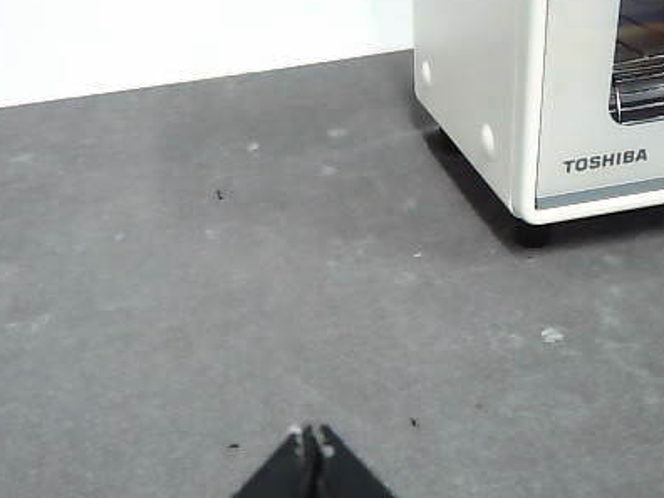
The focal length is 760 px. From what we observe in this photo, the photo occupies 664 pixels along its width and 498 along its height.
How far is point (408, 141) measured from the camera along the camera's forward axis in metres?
0.566

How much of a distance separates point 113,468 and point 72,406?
0.048 m

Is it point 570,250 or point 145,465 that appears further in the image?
point 570,250

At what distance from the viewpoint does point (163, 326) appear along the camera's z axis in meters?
0.383

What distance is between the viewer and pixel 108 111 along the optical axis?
27.21 inches

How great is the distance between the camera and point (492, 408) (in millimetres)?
310

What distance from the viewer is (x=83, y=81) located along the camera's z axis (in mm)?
727

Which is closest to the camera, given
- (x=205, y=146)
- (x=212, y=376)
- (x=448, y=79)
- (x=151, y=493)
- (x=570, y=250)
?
(x=151, y=493)

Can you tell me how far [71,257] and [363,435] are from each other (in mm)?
238

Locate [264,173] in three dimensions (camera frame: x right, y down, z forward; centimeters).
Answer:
(-4.8, -5.3, 53.8)

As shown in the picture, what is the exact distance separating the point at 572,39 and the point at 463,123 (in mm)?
112

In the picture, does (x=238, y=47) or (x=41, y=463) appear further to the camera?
(x=238, y=47)

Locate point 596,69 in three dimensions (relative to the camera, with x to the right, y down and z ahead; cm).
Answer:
(11.8, -8.0, 35.1)

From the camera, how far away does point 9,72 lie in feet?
2.333

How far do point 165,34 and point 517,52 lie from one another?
456 millimetres

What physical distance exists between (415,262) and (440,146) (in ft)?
0.525

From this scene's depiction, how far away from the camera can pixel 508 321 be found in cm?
36.1

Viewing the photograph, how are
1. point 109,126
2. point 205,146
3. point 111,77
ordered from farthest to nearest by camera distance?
point 111,77 → point 109,126 → point 205,146

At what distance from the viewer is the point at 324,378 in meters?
0.336

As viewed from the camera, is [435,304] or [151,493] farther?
[435,304]

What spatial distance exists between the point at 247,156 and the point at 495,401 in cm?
31.5

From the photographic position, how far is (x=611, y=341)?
34.0 cm

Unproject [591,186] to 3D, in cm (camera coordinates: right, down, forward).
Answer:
(12.8, -3.0, 38.3)
